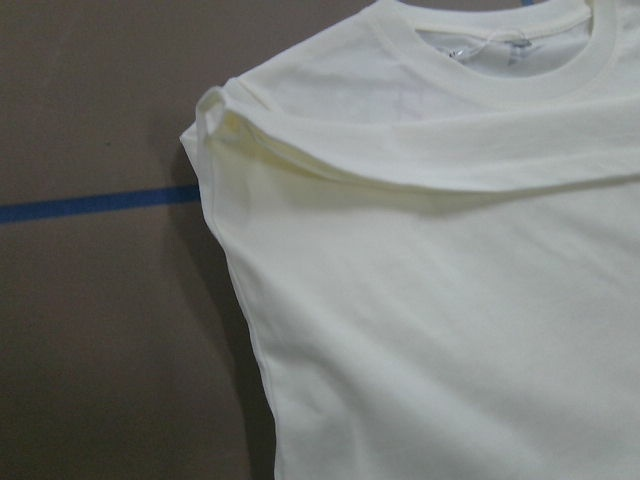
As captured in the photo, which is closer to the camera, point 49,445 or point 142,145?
point 49,445

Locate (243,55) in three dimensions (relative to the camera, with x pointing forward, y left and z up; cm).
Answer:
(28.2, 4.7, 11.4)

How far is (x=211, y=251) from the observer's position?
0.808 feet

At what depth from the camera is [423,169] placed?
27.4 cm

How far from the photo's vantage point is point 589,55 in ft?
1.063

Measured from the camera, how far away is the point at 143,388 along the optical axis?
226 millimetres

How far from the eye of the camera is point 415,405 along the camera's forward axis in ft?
0.755

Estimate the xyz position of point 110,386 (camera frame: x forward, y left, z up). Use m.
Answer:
(0.224, 0.101, -0.069)

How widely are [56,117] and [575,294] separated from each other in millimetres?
310

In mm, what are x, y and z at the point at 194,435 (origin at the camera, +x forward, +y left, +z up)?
(223, 60, -93)

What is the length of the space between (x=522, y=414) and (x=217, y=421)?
0.156m

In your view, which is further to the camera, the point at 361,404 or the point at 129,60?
the point at 129,60

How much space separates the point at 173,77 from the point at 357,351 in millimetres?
188

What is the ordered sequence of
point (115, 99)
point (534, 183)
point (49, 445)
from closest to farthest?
point (49, 445), point (115, 99), point (534, 183)

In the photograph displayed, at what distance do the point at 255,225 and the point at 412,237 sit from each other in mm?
89

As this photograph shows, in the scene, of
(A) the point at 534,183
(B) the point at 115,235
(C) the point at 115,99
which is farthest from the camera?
(A) the point at 534,183

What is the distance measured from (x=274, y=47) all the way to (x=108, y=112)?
0.106 meters

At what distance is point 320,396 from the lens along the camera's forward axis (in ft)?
0.749

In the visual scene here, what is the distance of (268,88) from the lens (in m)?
0.273

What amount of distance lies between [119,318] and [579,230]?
0.875 feet

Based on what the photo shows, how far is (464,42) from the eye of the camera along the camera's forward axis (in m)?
0.309

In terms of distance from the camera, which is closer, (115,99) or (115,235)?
(115,235)

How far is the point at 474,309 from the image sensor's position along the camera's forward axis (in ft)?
0.846
